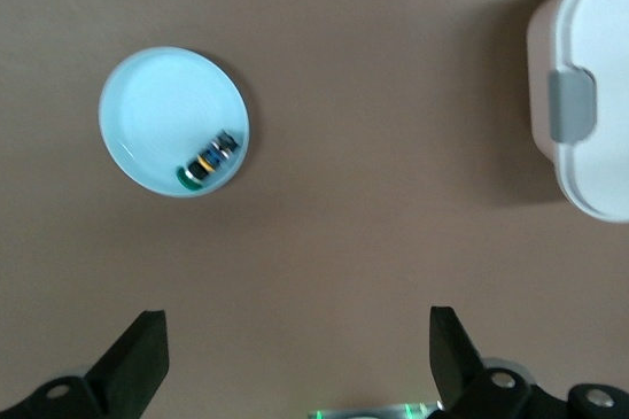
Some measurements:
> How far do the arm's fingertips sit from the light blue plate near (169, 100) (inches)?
17.7 inches
